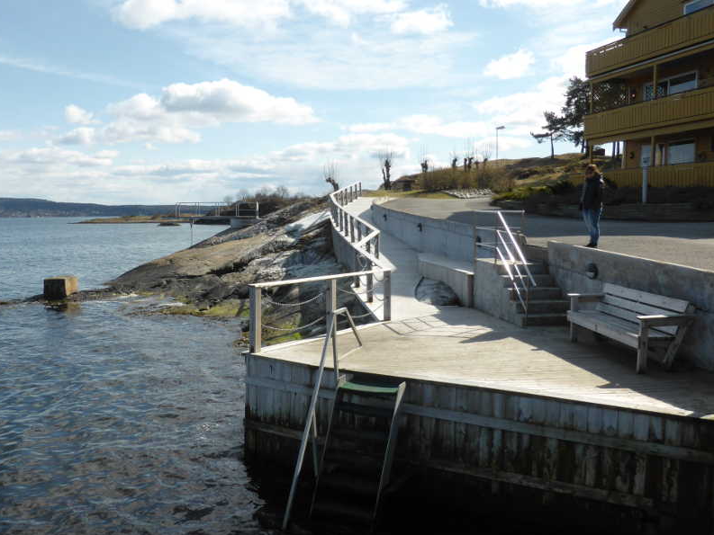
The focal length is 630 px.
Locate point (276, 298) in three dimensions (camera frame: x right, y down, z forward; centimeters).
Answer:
(-258, 99, 2012)

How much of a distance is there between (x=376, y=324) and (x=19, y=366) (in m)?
9.37

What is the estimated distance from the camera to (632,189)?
24.2m

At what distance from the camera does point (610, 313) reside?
9.32 meters

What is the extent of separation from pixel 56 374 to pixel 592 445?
38.8 ft

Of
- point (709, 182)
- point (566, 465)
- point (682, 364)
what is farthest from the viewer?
point (709, 182)

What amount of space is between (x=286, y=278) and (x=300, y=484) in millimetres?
16641

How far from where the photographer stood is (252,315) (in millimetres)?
8493

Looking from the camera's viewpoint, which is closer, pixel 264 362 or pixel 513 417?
pixel 513 417

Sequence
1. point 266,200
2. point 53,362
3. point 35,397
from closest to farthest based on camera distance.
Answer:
point 35,397
point 53,362
point 266,200

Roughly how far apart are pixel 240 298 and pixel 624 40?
64.9ft

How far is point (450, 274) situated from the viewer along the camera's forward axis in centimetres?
1388

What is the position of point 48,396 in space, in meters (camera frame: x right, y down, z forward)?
(-6.16, 2.59, 12.23)

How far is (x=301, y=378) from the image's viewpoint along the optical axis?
26.6ft

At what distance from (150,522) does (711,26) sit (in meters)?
25.5

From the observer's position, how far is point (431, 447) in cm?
733

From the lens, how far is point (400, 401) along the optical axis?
7.32m

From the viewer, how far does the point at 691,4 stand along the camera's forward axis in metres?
27.0

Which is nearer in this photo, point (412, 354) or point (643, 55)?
point (412, 354)

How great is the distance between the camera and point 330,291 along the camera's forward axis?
8.79 metres

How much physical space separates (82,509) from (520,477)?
17.2 ft

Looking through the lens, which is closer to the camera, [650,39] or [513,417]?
[513,417]

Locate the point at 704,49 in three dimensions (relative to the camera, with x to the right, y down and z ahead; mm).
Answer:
(13075, -8216, 24787)
